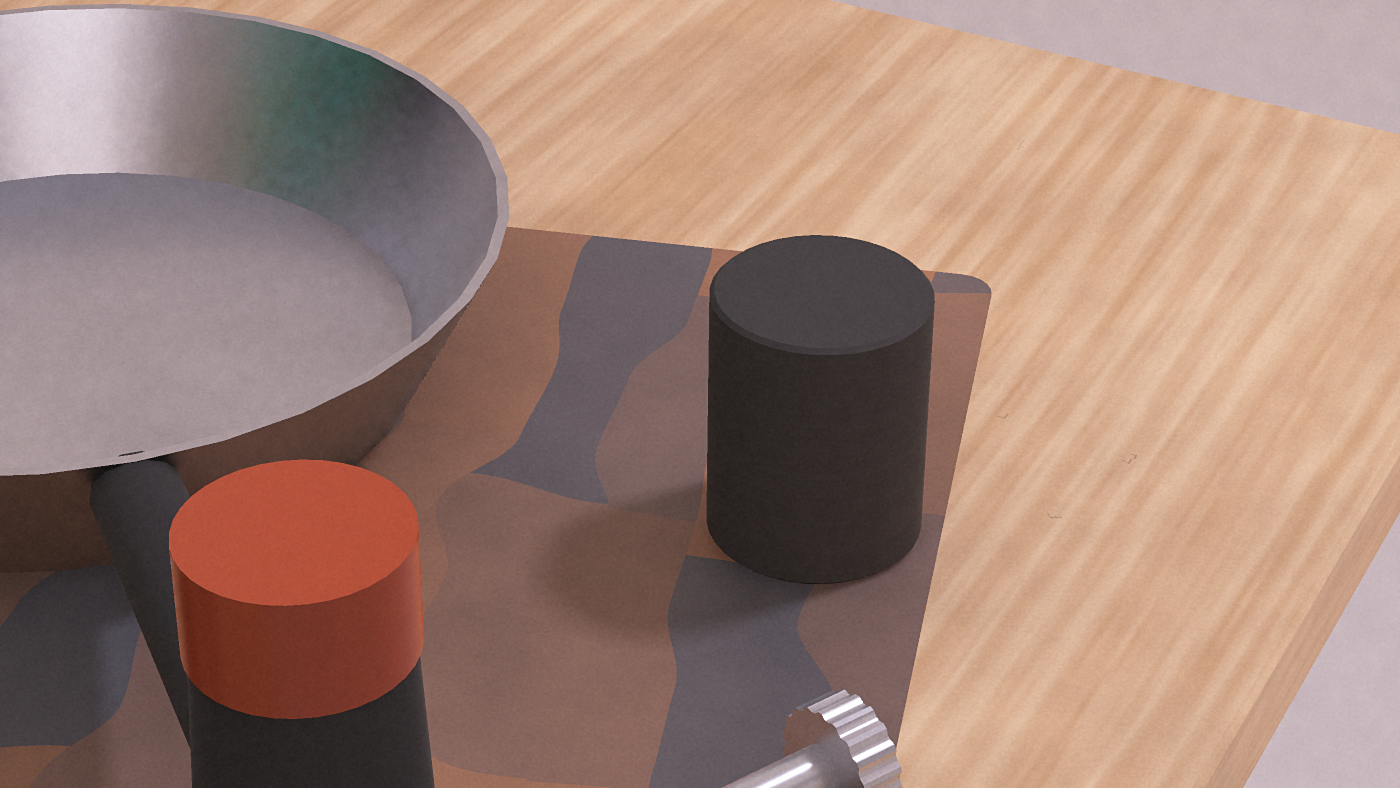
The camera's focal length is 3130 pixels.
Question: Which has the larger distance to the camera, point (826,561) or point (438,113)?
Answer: point (438,113)

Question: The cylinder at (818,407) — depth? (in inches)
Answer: 28

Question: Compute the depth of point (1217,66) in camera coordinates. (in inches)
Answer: 118

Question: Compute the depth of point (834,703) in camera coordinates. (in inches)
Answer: 26

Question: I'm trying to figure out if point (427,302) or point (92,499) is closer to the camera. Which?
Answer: point (92,499)

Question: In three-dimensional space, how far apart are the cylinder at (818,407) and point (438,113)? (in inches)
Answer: 7

